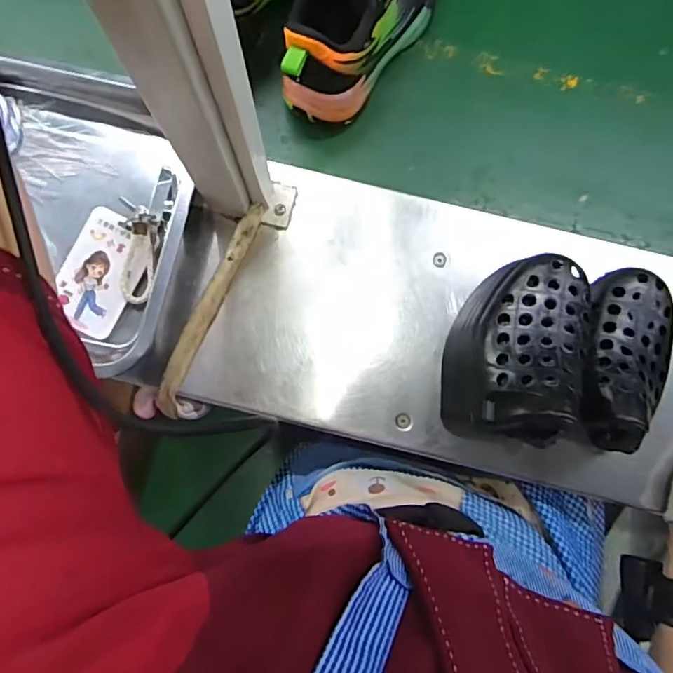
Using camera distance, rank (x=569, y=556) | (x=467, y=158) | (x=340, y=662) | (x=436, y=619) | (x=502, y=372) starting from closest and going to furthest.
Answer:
(x=340, y=662) → (x=436, y=619) → (x=502, y=372) → (x=569, y=556) → (x=467, y=158)

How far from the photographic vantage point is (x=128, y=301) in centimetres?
48.0

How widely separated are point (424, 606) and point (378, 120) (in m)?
0.455

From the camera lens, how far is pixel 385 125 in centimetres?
53.7

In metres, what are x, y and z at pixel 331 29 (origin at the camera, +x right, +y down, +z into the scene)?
(-0.004, -0.262, 0.452)

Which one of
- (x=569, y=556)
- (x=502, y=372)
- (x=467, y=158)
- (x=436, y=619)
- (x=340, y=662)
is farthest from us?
(x=467, y=158)

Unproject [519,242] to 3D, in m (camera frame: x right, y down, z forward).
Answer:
(0.175, -0.089, 0.504)

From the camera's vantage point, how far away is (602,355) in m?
0.417

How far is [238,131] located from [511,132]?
312 millimetres

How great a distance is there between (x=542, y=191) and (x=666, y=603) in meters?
0.390

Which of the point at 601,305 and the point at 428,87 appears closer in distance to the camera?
the point at 601,305

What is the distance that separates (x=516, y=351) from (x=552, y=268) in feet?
0.251

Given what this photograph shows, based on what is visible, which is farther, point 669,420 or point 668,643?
point 669,420

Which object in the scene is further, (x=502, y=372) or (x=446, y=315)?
(x=446, y=315)

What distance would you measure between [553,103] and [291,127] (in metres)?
0.274

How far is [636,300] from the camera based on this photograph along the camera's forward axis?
0.427 m

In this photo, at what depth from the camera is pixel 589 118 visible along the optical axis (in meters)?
0.546

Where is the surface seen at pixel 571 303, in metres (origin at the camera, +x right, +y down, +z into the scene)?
(0.181, -0.026, 0.406)

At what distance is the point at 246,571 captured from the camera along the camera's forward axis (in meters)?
0.202

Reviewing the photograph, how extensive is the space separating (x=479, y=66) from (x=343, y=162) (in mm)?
177

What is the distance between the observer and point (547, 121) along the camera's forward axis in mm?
544

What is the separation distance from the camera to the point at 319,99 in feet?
1.619

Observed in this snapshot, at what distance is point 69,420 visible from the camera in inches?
7.25
